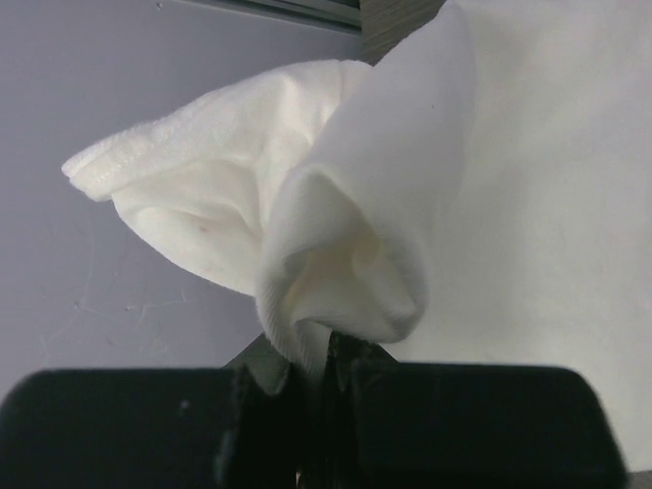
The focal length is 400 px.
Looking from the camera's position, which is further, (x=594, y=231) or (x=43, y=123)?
(x=43, y=123)

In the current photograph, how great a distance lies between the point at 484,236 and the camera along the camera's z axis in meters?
0.23

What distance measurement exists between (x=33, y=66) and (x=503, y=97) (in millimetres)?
273

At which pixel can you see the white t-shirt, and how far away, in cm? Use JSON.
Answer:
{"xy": [509, 204], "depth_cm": 22.1}

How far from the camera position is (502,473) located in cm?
2.9

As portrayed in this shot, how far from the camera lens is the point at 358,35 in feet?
1.27

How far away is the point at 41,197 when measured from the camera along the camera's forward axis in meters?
0.24

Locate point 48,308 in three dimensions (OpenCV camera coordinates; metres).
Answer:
(-0.177, 0.039, 0.251)

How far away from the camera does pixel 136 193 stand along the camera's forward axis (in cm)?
14.6

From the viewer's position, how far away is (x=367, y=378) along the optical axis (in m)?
0.04

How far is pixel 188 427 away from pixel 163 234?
13.2 cm

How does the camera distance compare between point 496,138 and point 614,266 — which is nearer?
point 614,266

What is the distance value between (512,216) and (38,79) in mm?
290

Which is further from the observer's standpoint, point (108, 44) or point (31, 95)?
point (108, 44)

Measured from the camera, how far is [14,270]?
23.8cm

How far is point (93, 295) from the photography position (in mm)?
267

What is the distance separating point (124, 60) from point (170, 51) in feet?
0.11

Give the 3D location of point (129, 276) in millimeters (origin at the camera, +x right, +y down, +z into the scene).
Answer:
(-139, 21, 281)
